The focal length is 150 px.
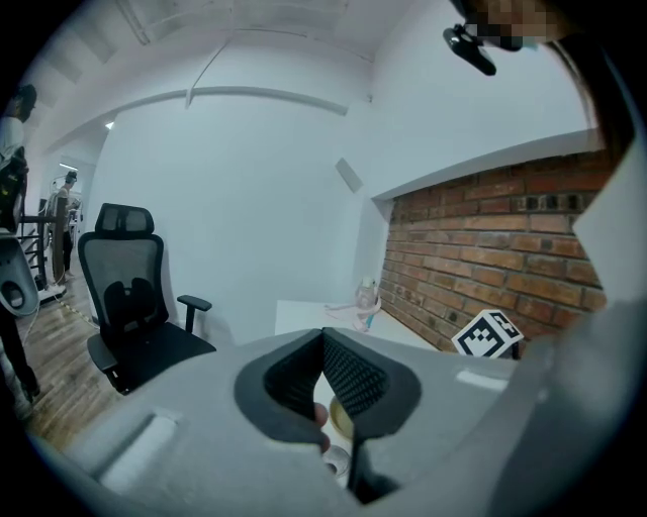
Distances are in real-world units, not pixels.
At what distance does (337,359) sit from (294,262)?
2.862 feet

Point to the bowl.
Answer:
[341,418]

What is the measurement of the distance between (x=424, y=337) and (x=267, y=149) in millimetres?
1336

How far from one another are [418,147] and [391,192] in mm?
262

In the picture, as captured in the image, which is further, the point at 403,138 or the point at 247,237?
the point at 247,237

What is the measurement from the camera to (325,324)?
61.5 cm

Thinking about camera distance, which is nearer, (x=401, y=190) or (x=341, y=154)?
(x=401, y=190)

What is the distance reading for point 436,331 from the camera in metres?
0.498

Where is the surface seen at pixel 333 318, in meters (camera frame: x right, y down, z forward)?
(0.047, 0.299, 0.683)

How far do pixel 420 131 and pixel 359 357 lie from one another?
2.702 ft

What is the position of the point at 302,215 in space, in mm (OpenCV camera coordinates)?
(-126, -246, 927)

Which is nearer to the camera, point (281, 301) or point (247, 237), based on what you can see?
point (281, 301)

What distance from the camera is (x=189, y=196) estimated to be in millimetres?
749

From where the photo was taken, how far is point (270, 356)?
0.214ft

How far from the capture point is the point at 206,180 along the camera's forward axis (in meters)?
0.766

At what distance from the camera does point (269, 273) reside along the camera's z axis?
2.989ft

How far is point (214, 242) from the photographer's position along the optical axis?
2.701ft

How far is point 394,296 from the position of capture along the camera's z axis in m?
0.784
